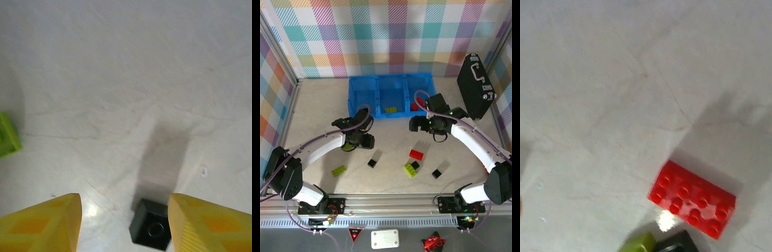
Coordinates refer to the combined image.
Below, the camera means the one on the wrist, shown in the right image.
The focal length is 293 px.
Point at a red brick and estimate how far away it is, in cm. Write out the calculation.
Pixel: (693, 200)
Edge pixels: (656, 179), (729, 219)
Apparent size = √((729 - 656)² + (219 - 179)²) = 83 px
True size ≈ 6.2 cm
Distance = focal length × true size / apparent size = 293 × 6.2 / 83 = 21.9 cm
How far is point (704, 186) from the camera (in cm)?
23.1
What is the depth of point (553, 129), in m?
0.284
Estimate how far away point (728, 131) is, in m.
0.234
